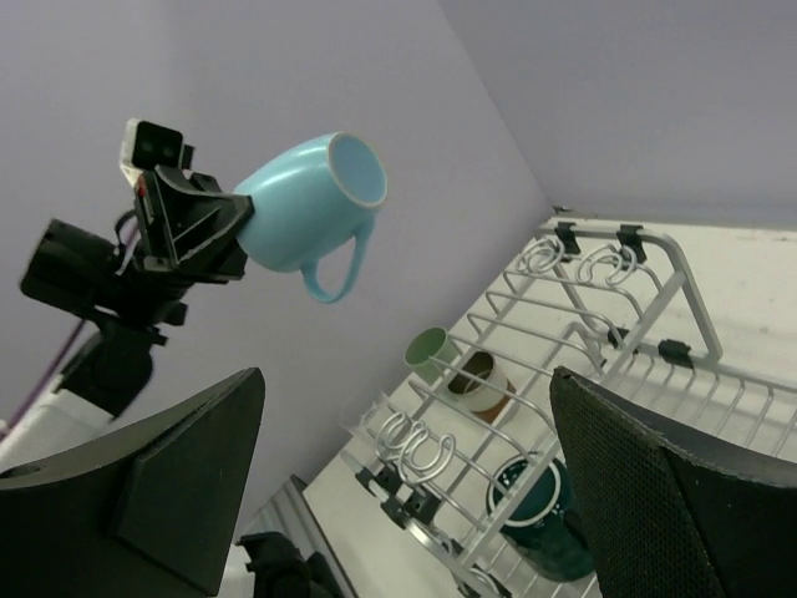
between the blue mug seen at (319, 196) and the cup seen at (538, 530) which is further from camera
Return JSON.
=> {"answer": "cup"}
